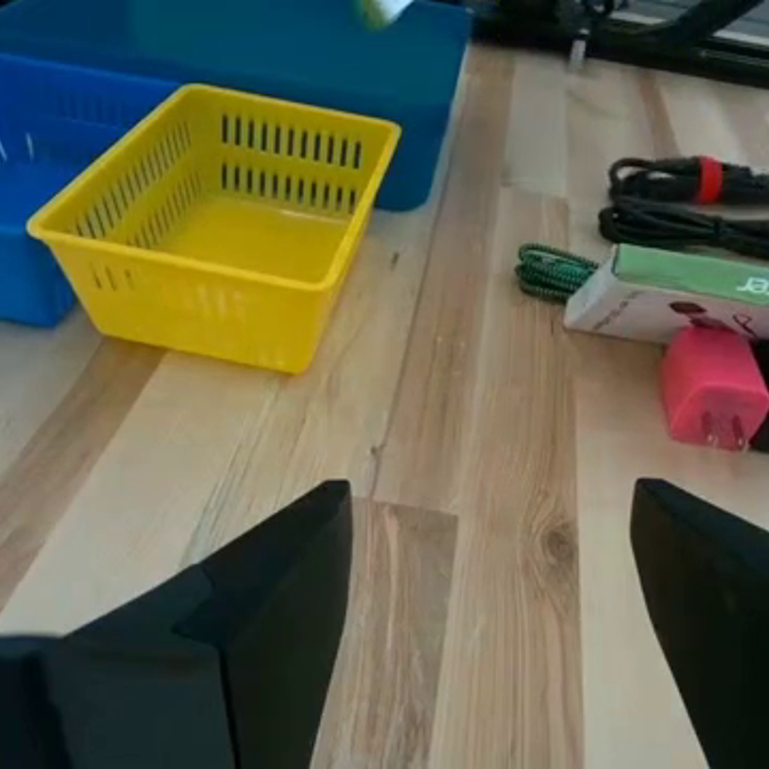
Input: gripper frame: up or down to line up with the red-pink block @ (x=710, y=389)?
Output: Down
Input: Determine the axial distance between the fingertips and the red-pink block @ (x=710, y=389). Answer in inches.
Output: 6.2 in
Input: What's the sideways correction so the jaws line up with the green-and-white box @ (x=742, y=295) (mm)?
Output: Right: 104 mm
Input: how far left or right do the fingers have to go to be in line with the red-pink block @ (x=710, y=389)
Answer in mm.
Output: Right: 96 mm
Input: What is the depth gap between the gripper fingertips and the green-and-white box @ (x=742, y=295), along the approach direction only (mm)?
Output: 158 mm
